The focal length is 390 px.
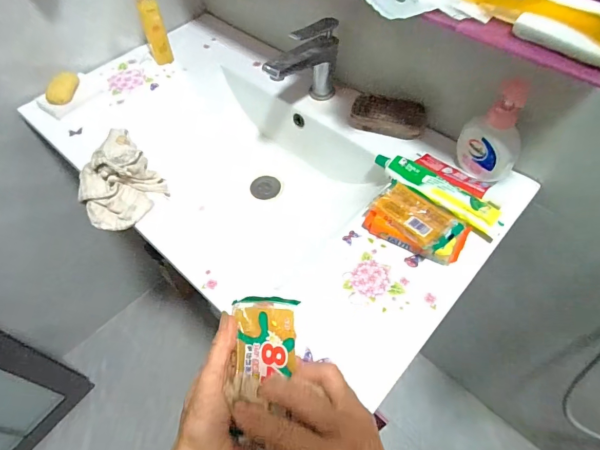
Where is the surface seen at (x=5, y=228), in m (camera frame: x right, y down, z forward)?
(-0.758, 0.008, 0.976)

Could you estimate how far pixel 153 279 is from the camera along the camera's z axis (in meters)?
1.317

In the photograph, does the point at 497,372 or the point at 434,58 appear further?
the point at 497,372

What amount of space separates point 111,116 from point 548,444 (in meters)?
1.289

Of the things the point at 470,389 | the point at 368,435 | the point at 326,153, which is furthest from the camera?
the point at 470,389

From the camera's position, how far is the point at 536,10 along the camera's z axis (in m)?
0.408

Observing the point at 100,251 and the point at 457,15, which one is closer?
the point at 457,15

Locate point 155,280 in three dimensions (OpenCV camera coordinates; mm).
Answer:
(-498, 192, 1321)

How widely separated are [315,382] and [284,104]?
1.813 ft

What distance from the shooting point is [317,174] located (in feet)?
2.527

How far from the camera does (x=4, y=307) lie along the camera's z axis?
1.052 meters

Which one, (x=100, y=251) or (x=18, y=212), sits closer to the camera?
(x=18, y=212)

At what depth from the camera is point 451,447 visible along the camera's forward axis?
3.535 feet

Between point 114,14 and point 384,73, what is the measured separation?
551 mm

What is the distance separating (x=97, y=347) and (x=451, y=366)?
1.102 m

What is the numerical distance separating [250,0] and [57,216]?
2.560 feet

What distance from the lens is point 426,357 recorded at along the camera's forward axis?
1.171 metres

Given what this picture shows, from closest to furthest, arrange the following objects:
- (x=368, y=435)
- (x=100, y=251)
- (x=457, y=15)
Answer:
(x=368, y=435) → (x=457, y=15) → (x=100, y=251)

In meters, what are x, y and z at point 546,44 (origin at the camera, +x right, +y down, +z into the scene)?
(0.257, -0.188, 0.407)

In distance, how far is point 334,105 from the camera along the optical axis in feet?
2.327

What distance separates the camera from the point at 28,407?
3.524 feet

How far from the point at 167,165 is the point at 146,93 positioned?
0.503ft

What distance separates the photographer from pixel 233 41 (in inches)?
33.63
